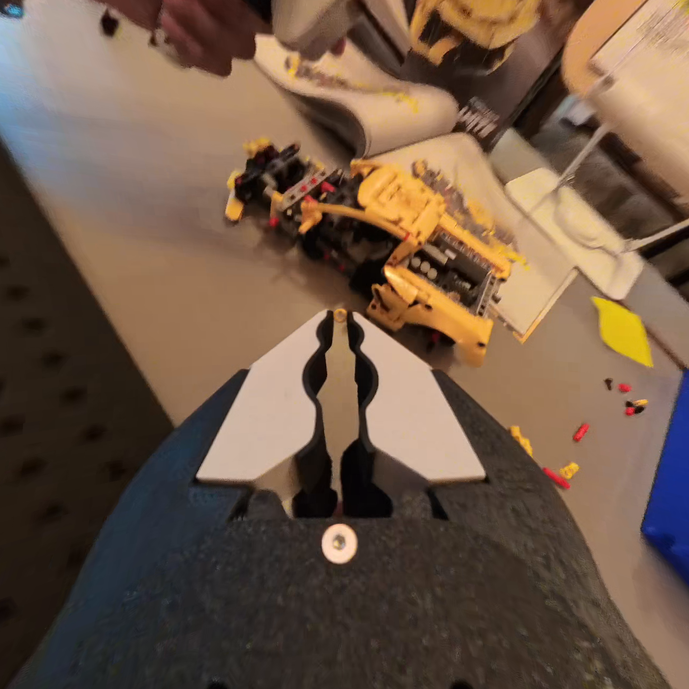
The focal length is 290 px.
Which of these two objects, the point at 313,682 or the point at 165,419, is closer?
the point at 313,682

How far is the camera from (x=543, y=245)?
386 millimetres

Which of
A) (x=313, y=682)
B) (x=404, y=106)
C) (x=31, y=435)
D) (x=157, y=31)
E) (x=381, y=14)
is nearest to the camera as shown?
(x=313, y=682)

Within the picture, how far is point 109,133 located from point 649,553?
1.830ft

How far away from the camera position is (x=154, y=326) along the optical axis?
0.185 m

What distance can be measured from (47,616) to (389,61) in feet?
2.158

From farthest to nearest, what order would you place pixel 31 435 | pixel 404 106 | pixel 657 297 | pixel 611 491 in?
pixel 657 297 → pixel 404 106 → pixel 611 491 → pixel 31 435

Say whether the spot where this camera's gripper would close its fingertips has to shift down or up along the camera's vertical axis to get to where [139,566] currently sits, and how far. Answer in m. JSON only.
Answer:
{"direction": "down", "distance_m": 0.054}

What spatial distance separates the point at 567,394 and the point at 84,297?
394mm

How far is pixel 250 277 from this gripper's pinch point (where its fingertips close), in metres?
0.108

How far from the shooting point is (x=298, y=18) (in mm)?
158

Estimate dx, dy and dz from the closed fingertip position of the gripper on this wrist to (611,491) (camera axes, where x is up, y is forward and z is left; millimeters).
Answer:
(-142, 97, -231)

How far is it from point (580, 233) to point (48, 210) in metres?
0.588

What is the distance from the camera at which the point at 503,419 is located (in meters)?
0.245

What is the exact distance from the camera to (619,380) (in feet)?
1.049

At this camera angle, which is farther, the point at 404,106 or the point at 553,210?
the point at 553,210

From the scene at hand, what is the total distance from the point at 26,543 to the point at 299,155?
0.300 meters

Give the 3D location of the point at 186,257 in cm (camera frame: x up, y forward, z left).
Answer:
(6.4, 21.3, 11.6)

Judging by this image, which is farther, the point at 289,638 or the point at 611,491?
the point at 611,491

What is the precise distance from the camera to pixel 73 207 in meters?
0.200

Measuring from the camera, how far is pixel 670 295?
0.452 meters

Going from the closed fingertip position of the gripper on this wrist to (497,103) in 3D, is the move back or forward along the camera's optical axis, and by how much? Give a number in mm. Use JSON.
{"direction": "forward", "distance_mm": 245}

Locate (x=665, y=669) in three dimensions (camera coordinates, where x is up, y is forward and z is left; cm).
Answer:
(-22.3, 19.8, -22.0)

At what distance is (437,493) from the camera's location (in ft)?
0.201

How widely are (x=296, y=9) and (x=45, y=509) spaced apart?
0.270 m

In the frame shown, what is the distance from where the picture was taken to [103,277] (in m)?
0.188

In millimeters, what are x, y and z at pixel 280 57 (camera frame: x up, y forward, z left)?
(361, 364, 81)
